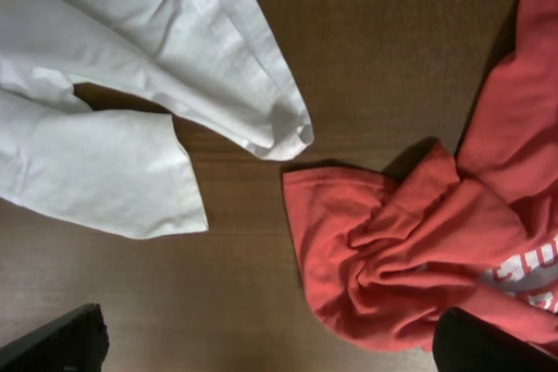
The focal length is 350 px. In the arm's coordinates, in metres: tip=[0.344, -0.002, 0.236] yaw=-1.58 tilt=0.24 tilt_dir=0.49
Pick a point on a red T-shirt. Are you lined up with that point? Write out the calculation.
Red T-shirt: at (486, 237)
Going straight down, the gripper lands at: (301, 176)
Offset right in the image ≈ 0.161 m
Offset up in the image ≈ -0.047 m
Image right, in the arm's axes = (cos(yaw), sin(yaw)) = (cos(-1.58), sin(-1.58)) = (-0.009, -1.000)
Image up, in the arm's axes = (-sin(yaw), cos(yaw)) = (1.000, -0.009)
Move = offset right × image right + offset up × image up = 0.161 × (-0.009, -1.000) + (-0.047) × (1.000, -0.009) = (-0.048, -0.161) m
New position = tip + move = (0.344, -0.002) + (-0.048, -0.161) = (0.296, -0.163) m
Length of the move = √((-0.048)² + (-0.161)²) = 0.168 m
Lined up (within 0.02 m)? 0.168 ≥ 0.02, so no
